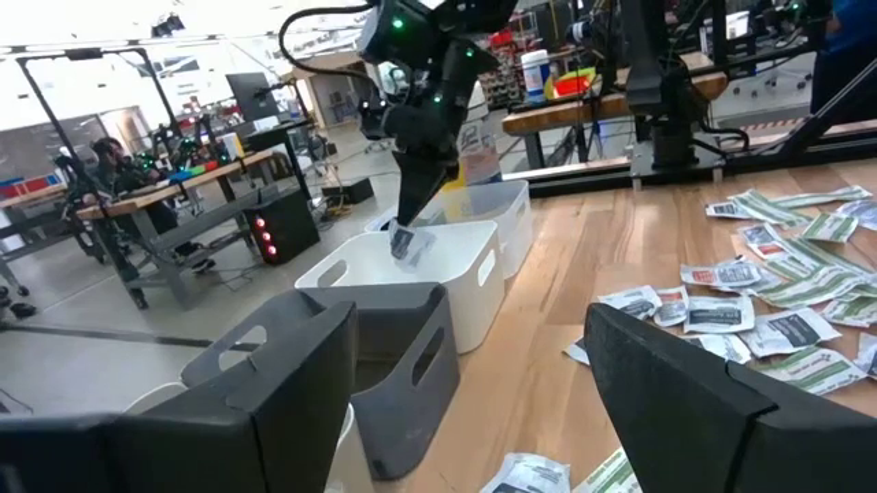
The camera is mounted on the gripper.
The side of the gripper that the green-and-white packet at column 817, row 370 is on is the right.
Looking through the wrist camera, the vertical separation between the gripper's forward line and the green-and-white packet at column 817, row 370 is 5 inches down.
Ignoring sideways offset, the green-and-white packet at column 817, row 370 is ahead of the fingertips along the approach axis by 6 inches.
